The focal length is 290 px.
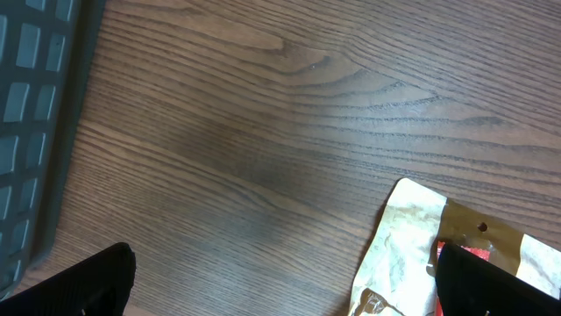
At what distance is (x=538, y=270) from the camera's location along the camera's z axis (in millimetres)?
238

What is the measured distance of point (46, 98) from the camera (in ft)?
0.669

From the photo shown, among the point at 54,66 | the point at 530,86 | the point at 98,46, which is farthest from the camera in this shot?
the point at 98,46

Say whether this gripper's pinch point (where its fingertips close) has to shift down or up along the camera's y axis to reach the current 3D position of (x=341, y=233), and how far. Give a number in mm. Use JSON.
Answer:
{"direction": "down", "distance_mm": 32}

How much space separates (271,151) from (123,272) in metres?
0.170

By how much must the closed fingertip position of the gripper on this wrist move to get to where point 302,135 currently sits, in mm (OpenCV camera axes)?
(19, -53, 148)

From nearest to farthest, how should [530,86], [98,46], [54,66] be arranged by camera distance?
[54,66], [530,86], [98,46]

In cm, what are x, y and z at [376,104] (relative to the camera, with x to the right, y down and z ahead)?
(7.9, -4.4, 23.5)

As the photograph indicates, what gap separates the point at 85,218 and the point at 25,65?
0.152 meters

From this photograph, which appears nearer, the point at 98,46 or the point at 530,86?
the point at 530,86

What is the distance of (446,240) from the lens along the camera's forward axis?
0.800 feet

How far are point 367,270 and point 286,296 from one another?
79mm

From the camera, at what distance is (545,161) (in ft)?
0.751

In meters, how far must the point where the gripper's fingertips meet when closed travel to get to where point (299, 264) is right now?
0.177

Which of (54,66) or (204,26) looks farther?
(204,26)

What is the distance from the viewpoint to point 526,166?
9.08 inches

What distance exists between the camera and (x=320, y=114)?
0.788 feet

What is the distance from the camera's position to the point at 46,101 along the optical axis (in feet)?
0.668

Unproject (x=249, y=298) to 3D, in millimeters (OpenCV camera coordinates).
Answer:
(-30, 132, 268)

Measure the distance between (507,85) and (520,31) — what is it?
0.135 feet

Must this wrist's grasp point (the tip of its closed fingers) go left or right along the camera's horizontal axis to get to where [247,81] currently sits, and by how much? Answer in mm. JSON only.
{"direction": "left", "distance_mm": 28}

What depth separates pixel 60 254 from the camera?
280 mm

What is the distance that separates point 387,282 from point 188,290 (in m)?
0.187

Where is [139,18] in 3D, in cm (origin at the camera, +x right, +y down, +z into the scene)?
(-12.2, -12.0, 24.3)

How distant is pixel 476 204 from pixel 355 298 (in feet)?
0.437

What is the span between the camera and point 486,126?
0.230m
